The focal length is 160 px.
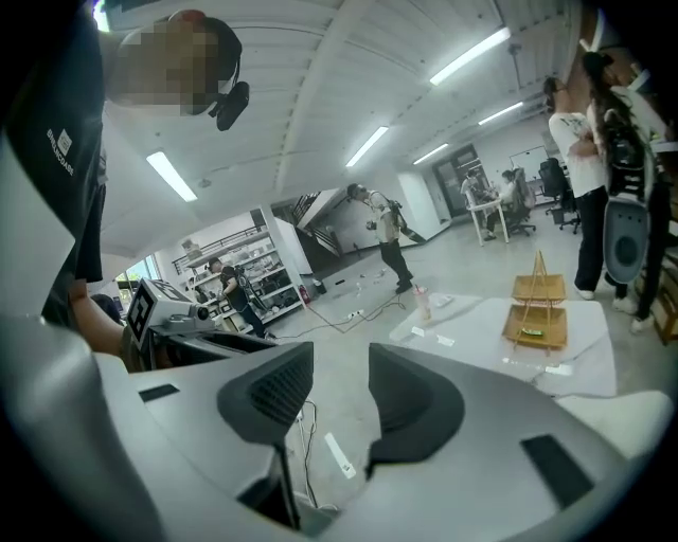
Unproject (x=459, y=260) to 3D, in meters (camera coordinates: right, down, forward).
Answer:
(2.146, -0.122, 2.497)

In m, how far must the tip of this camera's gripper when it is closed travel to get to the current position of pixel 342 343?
1.739

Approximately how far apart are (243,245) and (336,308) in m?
2.294

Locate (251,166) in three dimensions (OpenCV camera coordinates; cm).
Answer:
(-156.2, -178.4, 233.3)

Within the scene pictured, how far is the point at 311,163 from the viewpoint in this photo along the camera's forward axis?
3169 millimetres

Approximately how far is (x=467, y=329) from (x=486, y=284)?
1.517 metres

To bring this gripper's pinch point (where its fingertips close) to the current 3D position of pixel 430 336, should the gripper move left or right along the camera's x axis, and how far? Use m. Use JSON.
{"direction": "right", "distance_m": 0.458}

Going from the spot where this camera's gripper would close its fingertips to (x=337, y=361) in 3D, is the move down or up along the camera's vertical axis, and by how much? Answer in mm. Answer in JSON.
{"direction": "down", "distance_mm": 850}

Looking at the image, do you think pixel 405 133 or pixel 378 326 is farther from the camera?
pixel 405 133

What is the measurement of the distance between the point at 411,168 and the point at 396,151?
0.873m

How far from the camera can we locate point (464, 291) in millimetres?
1662

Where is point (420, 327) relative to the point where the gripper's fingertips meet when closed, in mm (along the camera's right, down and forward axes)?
(444, 276, 686)

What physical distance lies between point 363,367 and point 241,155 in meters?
3.195

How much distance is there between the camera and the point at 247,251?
3053mm

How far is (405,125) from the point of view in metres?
2.660

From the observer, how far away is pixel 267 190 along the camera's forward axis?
3.424 meters

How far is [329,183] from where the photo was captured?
4347 mm

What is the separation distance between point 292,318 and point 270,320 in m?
0.641

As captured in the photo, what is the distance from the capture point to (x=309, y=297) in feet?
12.201

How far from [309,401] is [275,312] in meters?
2.417

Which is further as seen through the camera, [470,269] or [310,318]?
[310,318]

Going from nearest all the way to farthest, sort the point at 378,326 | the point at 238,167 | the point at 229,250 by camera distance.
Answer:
the point at 378,326 < the point at 238,167 < the point at 229,250

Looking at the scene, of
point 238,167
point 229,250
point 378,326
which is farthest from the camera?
point 229,250

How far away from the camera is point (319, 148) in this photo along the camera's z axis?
2717mm

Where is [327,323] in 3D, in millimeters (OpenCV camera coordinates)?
(-182, 822, 2275)

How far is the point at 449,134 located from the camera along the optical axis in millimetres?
3121
